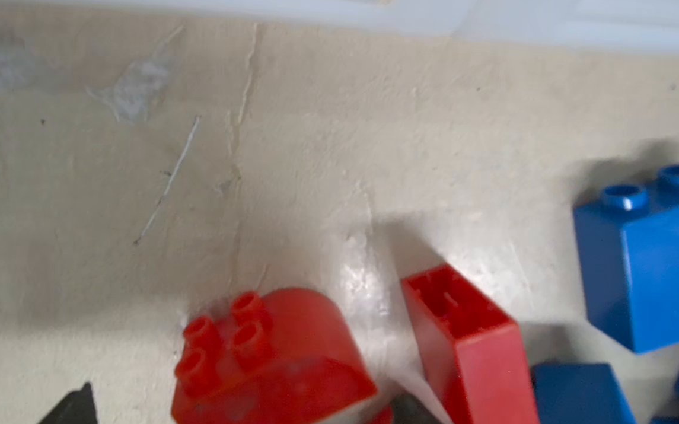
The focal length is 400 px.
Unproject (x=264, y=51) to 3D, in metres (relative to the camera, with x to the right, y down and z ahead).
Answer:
(-0.020, -0.041, 0.104)

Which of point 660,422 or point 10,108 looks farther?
point 660,422

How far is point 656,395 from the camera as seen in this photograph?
0.553 feet

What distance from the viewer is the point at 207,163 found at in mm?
108

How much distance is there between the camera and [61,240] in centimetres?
10.3

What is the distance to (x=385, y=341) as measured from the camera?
0.138m

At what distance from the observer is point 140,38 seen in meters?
0.095

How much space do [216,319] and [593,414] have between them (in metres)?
0.110

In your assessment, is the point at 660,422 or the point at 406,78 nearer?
the point at 406,78

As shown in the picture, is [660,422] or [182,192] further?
[660,422]

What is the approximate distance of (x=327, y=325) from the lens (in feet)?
0.366

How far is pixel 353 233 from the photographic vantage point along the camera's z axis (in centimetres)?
12.5

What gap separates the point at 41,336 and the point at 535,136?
159 mm

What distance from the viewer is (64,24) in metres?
0.089

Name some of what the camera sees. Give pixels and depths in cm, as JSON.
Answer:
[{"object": "red round-topped brick", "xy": [272, 376], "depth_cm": 9.6}]

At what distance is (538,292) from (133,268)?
0.127m

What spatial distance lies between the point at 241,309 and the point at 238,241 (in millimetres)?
18

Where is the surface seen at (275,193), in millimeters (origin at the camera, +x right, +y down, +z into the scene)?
(-19, -5, 115)
